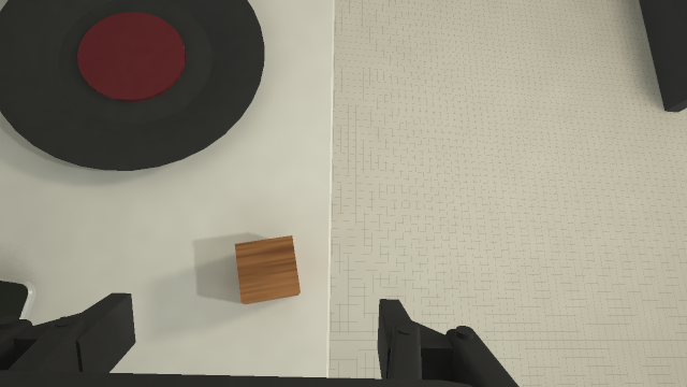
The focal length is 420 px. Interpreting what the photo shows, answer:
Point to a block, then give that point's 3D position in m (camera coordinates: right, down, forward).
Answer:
(266, 270), at (-0.055, 0.055, 0.303)

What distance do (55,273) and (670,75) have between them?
204.7 cm

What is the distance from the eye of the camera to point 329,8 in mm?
426

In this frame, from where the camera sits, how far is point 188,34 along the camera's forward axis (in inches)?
15.33

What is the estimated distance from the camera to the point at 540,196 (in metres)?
1.465

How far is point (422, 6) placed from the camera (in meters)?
1.622

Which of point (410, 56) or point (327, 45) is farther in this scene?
point (410, 56)

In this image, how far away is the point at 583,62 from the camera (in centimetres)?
166.1

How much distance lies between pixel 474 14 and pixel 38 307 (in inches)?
67.67

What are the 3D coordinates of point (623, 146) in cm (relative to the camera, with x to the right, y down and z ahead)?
(104.6, -17.5, 157.5)

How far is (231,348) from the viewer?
0.324 metres

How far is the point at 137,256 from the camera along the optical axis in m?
0.333

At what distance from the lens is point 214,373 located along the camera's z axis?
0.317 metres

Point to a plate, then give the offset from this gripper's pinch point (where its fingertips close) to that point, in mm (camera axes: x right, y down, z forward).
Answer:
(113, 126), offset (-165, -97, 219)

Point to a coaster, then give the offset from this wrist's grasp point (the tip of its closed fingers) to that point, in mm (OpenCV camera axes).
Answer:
(131, 56), offset (-159, -161, 237)

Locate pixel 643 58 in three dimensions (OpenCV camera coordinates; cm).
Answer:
(122.1, -54.8, 171.3)

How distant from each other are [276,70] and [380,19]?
1.310m

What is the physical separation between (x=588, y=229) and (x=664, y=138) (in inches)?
21.09

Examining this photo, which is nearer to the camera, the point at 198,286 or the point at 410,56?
the point at 198,286

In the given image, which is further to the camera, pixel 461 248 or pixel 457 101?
pixel 457 101
